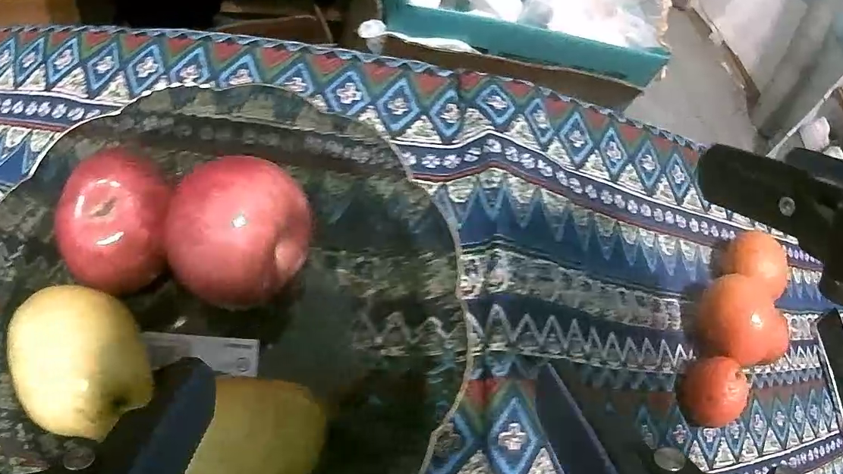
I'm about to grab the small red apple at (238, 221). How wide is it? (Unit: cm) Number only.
6.8
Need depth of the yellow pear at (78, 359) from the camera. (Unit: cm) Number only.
15.8
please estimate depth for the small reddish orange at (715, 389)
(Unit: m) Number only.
0.219
